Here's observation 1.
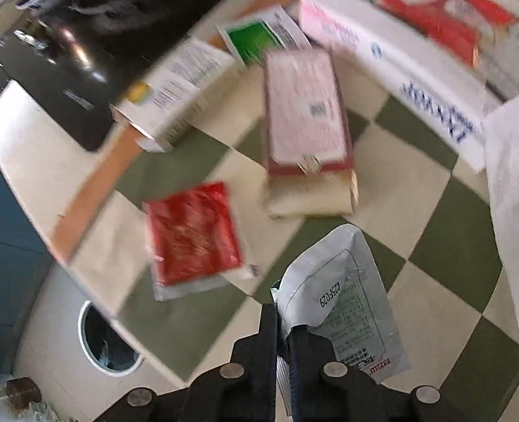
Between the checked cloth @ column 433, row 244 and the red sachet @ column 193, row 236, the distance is 20.9 centimeters.
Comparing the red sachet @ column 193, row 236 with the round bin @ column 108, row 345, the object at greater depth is the round bin.
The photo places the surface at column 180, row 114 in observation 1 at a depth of 27.5 centimeters.
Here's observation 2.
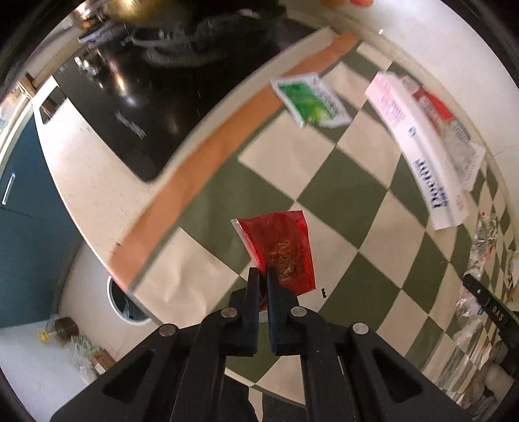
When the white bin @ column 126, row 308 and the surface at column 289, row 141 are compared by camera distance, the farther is the white bin @ column 126, row 308.
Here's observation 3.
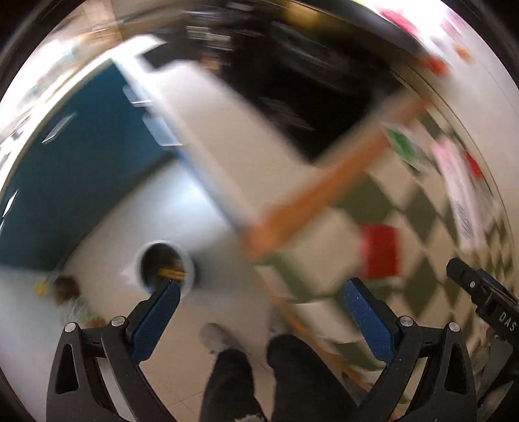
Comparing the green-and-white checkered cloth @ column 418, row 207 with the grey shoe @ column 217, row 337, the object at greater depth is the grey shoe.
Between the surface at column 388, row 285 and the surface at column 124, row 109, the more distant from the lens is the surface at column 124, row 109.
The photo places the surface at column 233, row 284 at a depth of 85.9 centimeters.
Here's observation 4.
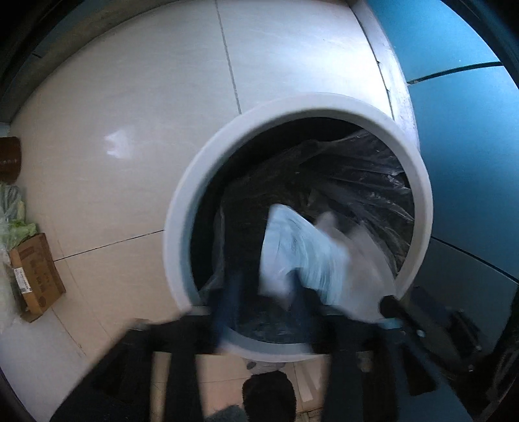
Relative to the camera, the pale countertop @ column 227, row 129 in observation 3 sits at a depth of 21.1 centimeters.
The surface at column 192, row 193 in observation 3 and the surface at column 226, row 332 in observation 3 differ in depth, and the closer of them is the surface at column 226, row 332 in observation 3.
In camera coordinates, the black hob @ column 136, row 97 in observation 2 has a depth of 15.7 centimeters.
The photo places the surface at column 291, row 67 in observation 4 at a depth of 33.6 centimeters.
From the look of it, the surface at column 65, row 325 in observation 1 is 101.5 centimeters from the camera.
